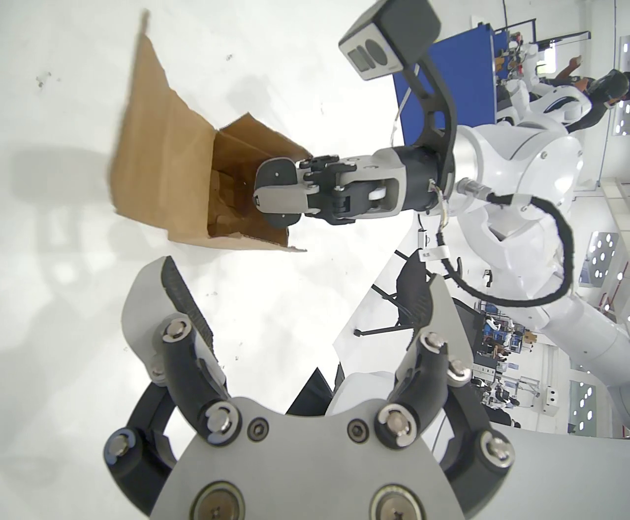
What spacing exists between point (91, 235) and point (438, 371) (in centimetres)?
24.8

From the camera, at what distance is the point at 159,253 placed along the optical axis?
22.0cm

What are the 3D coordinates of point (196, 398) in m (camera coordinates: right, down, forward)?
(-0.031, 0.037, 0.064)

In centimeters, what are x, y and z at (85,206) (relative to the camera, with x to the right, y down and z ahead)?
(-17.5, -4.7, 17.6)

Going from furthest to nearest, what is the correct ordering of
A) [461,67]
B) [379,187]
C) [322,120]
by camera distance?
[461,67]
[322,120]
[379,187]

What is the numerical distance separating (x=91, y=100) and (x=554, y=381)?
8.589 m

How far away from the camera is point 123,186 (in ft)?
0.611

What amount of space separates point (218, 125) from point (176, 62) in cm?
6.4

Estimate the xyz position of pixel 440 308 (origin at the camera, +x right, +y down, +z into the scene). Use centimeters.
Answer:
(5.6, 1.8, 9.7)

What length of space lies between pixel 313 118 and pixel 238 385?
395 millimetres

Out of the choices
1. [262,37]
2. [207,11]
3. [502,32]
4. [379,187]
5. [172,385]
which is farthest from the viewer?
[502,32]

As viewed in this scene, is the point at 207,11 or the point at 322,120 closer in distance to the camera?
the point at 207,11

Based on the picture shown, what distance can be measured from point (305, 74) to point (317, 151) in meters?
0.107

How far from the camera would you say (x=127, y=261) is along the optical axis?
20.1cm

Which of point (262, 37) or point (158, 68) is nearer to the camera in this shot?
point (158, 68)

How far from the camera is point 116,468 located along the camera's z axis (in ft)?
0.177

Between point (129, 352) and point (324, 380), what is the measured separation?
34.74 inches

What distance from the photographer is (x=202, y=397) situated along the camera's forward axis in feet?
0.211

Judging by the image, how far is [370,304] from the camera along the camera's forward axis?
200.5 cm

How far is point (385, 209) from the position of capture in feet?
0.617

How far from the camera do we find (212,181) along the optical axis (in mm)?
245

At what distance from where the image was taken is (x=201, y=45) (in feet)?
0.732
